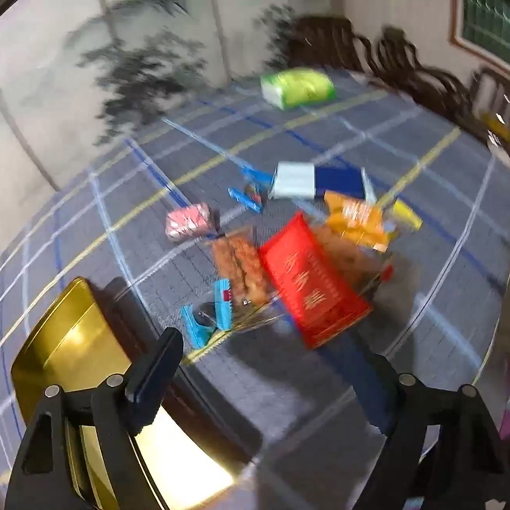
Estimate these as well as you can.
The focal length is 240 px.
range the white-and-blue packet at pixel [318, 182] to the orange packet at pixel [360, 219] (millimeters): 78
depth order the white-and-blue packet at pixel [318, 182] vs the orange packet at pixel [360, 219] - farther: white-and-blue packet
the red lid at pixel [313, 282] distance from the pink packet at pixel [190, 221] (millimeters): 142
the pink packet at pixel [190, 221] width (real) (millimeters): 34
